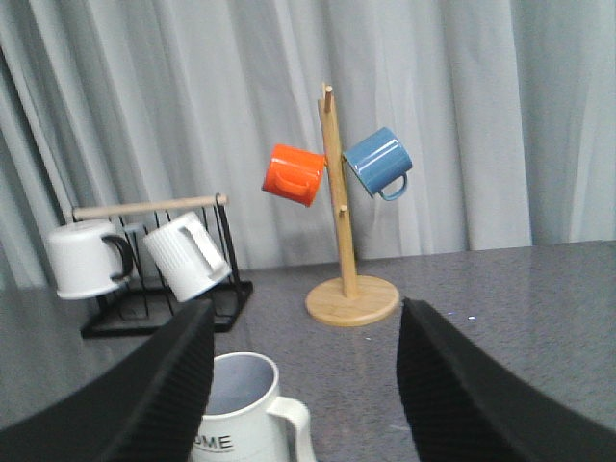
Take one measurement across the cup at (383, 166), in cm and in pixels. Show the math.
Real size ≈ 6.8 cm
Opposite edges: (361, 181), (407, 151)
Size in pixels = √((407 − 361)² + (181 − 151)²) = 55 px
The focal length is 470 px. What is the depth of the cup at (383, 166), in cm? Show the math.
Distance from the camera = focal length × real size / size in pixels = 470 × 6.8 / 55 = 58.1 cm
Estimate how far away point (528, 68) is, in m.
0.682
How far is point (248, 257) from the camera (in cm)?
87.4
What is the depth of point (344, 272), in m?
0.667
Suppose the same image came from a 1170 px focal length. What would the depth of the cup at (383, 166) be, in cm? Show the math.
Distance from the camera = focal length × real size / size in pixels = 1170 × 6.8 / 55 = 144.7 cm
